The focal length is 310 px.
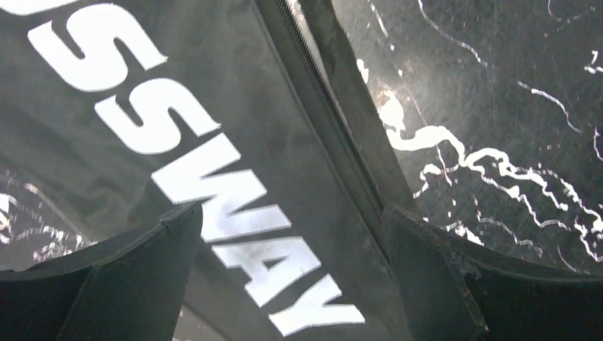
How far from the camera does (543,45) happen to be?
0.170 m

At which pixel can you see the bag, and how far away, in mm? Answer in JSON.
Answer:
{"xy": [214, 106], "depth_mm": 165}

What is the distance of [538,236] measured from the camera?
204mm

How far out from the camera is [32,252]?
0.616 ft

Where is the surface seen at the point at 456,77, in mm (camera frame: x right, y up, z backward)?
(91, 55, -172)

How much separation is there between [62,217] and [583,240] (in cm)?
33.6

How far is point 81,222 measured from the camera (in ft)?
0.596

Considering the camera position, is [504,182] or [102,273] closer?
[102,273]

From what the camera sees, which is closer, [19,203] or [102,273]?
[102,273]

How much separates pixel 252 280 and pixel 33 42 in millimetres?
172

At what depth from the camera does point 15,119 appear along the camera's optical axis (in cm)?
16.2

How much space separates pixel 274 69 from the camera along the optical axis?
6.33 inches

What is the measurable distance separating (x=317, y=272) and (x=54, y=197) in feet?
0.533

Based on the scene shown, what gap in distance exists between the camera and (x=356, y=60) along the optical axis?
16.7cm

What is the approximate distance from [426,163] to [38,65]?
21.7cm

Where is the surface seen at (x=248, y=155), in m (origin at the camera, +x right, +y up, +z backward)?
(-0.027, 0.010, -0.174)

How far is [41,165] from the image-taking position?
17.0 centimetres

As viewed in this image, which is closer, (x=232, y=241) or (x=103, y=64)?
(x=103, y=64)
